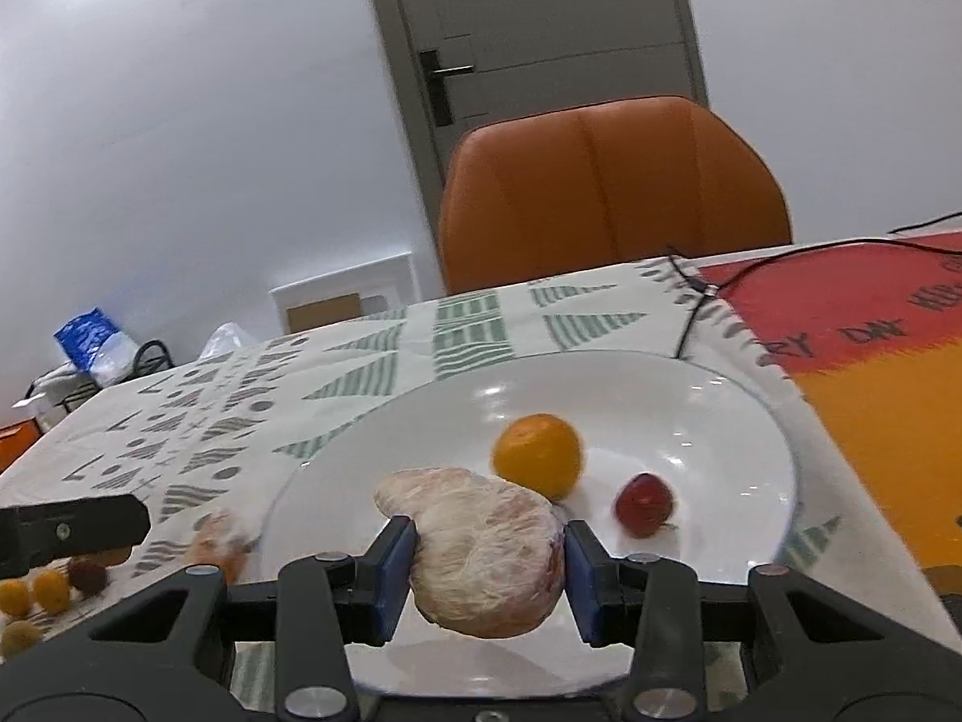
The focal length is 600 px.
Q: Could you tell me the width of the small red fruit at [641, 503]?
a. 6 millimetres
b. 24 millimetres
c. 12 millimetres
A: b
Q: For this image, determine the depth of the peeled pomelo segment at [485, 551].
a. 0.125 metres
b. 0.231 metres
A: a
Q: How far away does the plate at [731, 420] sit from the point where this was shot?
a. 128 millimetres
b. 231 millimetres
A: b
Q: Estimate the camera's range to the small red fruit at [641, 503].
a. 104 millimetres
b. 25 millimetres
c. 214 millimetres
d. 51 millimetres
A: c
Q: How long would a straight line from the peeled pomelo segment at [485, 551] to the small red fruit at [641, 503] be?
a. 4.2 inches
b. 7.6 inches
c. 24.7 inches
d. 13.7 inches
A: a
